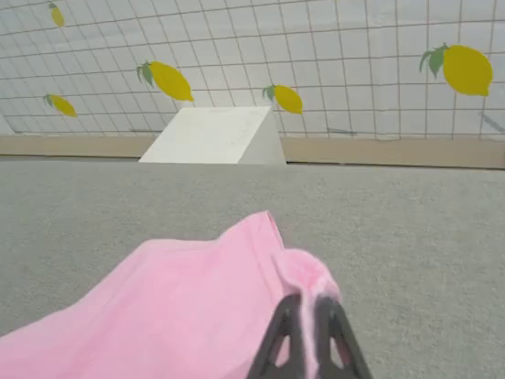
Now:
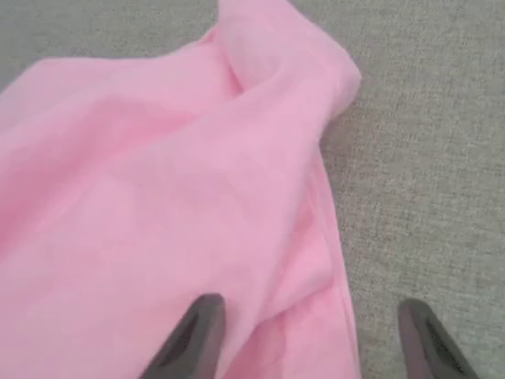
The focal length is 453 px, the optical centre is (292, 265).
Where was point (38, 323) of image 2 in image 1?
[144, 374]
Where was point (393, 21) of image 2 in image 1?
[327, 225]
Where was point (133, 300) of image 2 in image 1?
[192, 361]
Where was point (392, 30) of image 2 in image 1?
[325, 230]
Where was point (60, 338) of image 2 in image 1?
out of view
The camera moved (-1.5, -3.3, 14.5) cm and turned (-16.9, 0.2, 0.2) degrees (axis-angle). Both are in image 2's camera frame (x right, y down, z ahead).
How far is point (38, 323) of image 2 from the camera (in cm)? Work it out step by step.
Same point in image 1: (144, 374)
Lens distortion: small
Without the rotation = (144, 374) rotated by (16.9, -0.2, -0.2) degrees = (146, 239)
Parallax in x = 146 - 38 = 108 px
Pixels from centre = 146 - 292 = -146 px
Depth = (focal length · move right - pixels from centre · move ahead) / parallax = (453 · (-1.5) - (-146) · 14.5) / 108 = (-679.5 - (-2117)) / 108 = 1437.5 / 108 = 13.3 cm
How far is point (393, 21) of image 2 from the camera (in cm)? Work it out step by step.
Same point in image 1: (327, 225)
Lens distortion: small
Without the rotation = (327, 225) rotated by (16.9, -0.2, -0.2) degrees = (328, 82)
Parallax in x = 328 - 393 = -65 px
Pixels from centre = 328 - 292 = 36 px
Depth = (focal length · move right - pixels from centre · move ahead) / parallax = (453 · (-1.5) - 36 · 14.5) / (-65) = (-679.5 - 522) / (-65) = -1201.5 / (-65) = 18.5 cm
